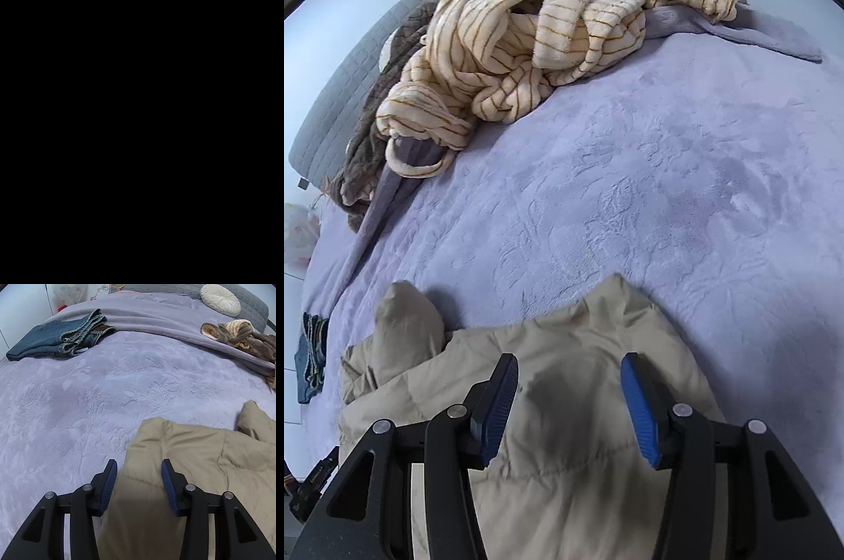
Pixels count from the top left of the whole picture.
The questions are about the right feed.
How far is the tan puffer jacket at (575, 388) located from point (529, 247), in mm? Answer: About 114 mm
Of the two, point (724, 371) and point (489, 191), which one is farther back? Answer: Point (489, 191)
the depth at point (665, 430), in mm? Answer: About 66 mm
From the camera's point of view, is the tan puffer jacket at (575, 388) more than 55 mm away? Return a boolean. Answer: True
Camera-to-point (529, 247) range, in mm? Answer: About 204 mm
